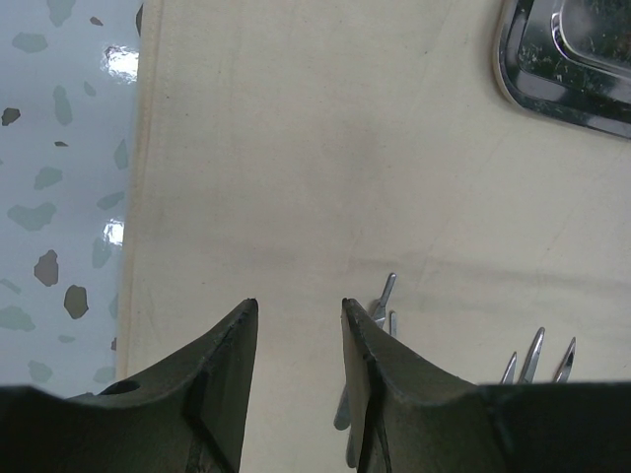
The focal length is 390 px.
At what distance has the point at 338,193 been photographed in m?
0.219

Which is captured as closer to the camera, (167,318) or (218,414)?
(218,414)

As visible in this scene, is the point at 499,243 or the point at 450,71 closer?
the point at 450,71

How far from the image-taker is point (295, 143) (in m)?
0.206

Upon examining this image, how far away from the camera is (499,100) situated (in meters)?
0.219

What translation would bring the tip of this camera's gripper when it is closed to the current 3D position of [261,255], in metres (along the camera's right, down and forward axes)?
(-0.026, -0.015, 0.074)

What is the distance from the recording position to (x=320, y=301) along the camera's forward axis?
238 millimetres

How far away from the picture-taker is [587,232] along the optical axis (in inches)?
10.23

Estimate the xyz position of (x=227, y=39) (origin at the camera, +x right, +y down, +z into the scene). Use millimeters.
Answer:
(-46, -97, 185)

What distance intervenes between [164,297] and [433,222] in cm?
16.5

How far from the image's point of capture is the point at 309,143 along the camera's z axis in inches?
8.16

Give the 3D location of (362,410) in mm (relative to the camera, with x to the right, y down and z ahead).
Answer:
(9, 39, 86)

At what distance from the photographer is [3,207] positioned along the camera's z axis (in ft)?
0.626

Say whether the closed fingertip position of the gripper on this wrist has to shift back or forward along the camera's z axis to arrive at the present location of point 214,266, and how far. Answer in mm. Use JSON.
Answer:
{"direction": "forward", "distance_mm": 71}

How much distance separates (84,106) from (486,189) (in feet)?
0.738

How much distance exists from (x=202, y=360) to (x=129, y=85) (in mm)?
157

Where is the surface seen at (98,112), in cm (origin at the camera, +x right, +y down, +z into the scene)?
(-10.9, -6.2, 18.6)

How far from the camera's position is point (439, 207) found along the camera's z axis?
0.233m

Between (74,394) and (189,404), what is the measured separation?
217mm

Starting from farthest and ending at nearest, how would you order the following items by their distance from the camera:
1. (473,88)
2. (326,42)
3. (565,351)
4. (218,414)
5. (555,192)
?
(565,351)
(555,192)
(473,88)
(326,42)
(218,414)

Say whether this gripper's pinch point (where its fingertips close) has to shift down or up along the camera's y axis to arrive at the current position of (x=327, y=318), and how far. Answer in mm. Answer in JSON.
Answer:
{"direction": "down", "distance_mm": 25}

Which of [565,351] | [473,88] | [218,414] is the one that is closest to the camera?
[218,414]

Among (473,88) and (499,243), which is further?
(499,243)

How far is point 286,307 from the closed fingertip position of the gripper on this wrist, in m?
0.090

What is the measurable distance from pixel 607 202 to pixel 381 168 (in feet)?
0.537

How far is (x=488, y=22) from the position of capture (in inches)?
8.06

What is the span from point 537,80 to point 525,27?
3.0 cm
